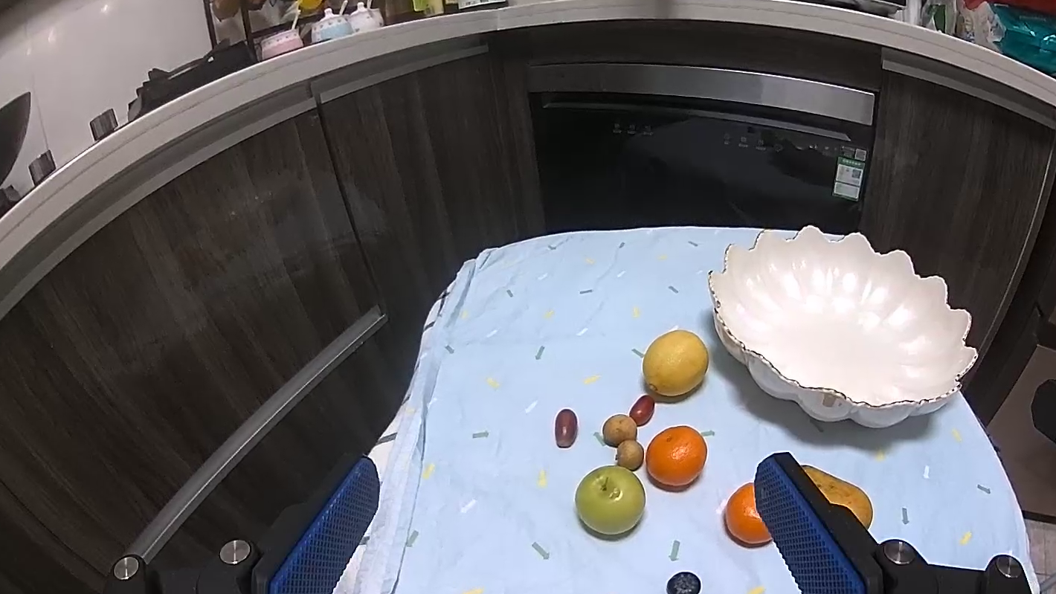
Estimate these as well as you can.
What's the camera's distance to the lemon at (x=677, y=358)?
37.5 centimetres
gripper aperture needed for the lemon at (x=677, y=358)?
5.9 centimetres
Pick the nearer of the green apple at (x=610, y=496) and the built-in black appliance at (x=631, y=143).
the green apple
